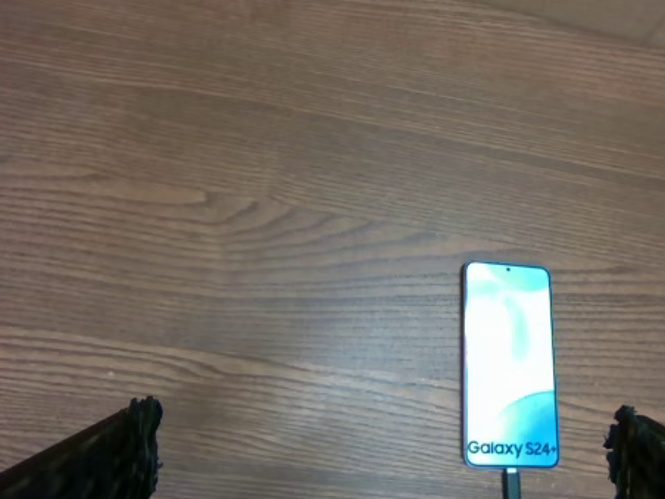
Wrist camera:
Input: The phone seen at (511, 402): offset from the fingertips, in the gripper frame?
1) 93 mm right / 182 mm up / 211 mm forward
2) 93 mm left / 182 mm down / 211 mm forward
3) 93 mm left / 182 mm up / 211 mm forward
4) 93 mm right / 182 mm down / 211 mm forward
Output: 4
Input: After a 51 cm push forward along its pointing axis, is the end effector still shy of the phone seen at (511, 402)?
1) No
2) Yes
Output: 1
